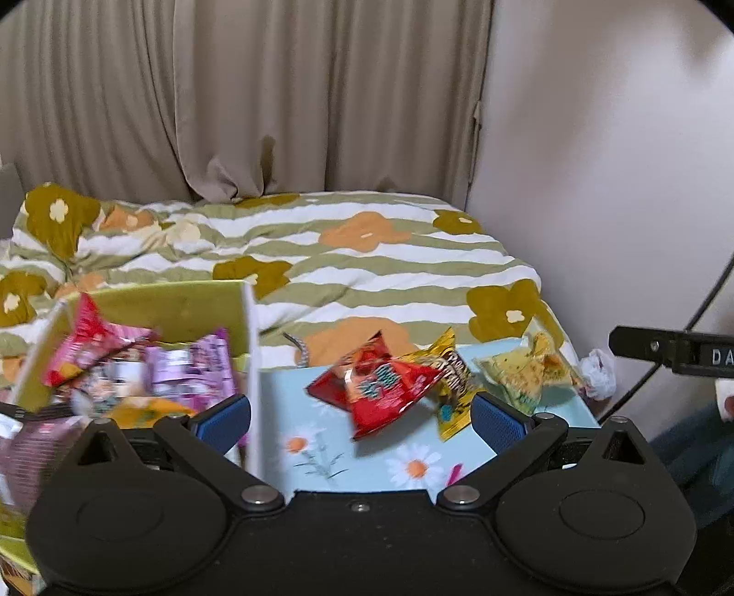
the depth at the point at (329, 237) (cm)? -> approximately 104.8 cm
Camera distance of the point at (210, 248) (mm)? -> approximately 979 mm
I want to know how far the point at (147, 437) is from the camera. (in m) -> approximately 0.083 m
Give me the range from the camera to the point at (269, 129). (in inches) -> approximately 43.7 in
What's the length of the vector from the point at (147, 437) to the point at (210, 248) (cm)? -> approximately 101.4 cm
